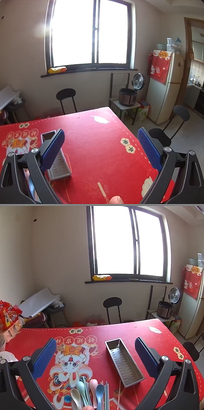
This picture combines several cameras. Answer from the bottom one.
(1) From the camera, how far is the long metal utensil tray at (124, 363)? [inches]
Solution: Approx. 16.6 inches
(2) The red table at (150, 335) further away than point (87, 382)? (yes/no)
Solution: Yes
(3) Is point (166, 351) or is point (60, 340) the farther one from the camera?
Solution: Point (60, 340)
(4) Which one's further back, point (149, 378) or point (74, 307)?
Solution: Point (74, 307)
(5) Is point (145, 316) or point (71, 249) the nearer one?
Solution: Point (71, 249)
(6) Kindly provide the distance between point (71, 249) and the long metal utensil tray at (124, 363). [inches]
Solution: Approx. 51.8 inches
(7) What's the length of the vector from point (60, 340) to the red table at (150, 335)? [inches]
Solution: Approx. 24.2 inches
